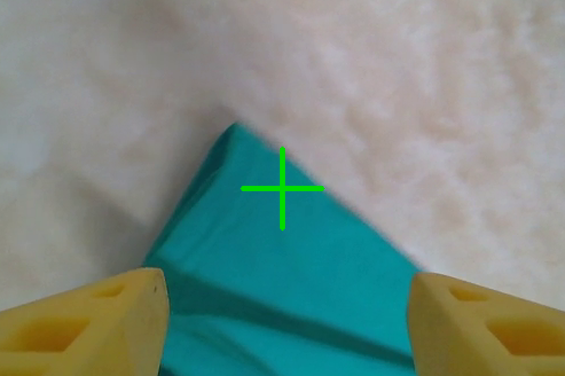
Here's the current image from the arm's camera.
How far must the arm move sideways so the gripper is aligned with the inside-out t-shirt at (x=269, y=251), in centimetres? About 0.9cm to the left.
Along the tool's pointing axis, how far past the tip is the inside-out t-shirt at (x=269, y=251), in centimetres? Looks like 10.1cm.
